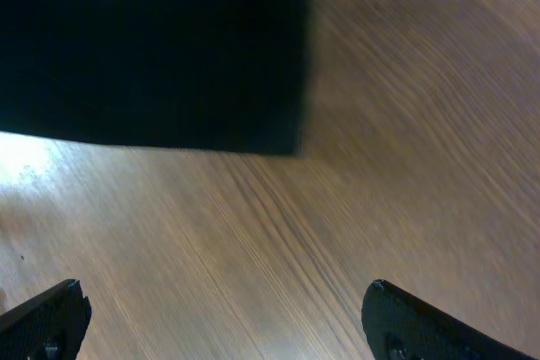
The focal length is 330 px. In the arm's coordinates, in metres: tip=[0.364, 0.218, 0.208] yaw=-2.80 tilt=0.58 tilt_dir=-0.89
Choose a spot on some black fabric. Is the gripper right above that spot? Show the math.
Black fabric: pixel (150, 73)
Spot straight below the gripper: (273, 241)
Offset right in the picture ≈ -0.131 m
Offset up in the picture ≈ 0.177 m
Picture right, in the arm's axes = (cos(yaw), sin(yaw)) = (cos(-2.80), sin(-2.80)) = (-0.942, -0.335)
Picture up, in the arm's axes = (-sin(yaw), cos(yaw)) = (0.335, -0.942)
Move = offset right × picture right + offset up × picture up = -0.131 × (-0.942, -0.335) + 0.177 × (0.335, -0.942) = (0.183, -0.123) m
Goal = tip + move = (0.364, 0.218) + (0.183, -0.123) = (0.547, 0.095) m
Distance to move = √(0.183² + (-0.123)²) = 0.220 m
Lined up (within 0.02 m)? 0.220 ≥ 0.02, so no
